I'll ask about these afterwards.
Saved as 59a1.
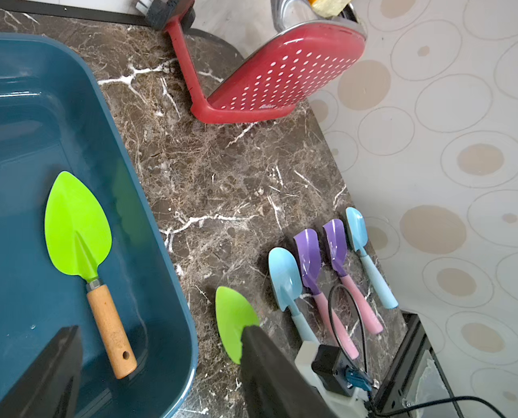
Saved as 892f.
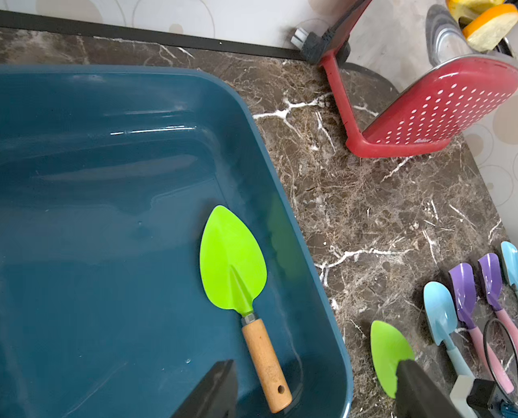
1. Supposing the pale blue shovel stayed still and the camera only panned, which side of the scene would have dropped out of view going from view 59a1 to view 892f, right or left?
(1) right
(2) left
(1)
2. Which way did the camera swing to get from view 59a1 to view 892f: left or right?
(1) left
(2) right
(1)
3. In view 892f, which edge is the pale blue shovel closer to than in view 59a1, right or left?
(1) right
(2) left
(1)
